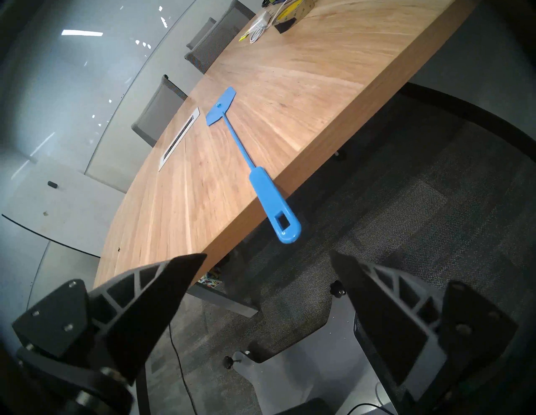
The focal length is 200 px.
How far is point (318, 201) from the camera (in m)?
1.091
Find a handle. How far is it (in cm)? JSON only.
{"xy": [285, 224], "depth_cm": 17.8}
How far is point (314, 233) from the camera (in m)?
1.028
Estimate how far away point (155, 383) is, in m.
1.430
